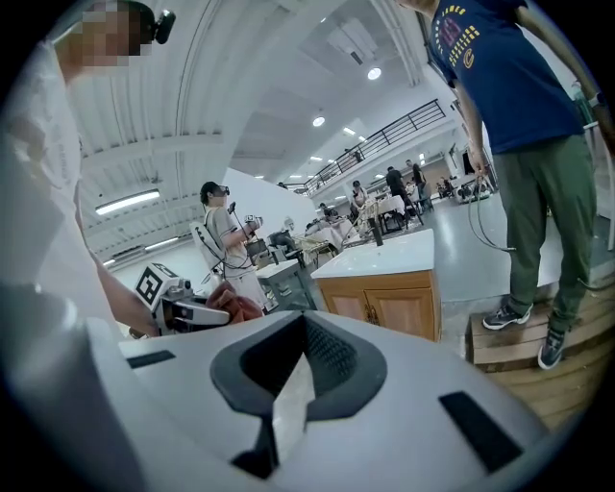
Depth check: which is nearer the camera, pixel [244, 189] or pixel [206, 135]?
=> pixel [206, 135]
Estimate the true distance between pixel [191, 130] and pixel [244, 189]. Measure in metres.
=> 2.84
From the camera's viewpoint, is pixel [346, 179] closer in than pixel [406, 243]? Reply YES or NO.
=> NO
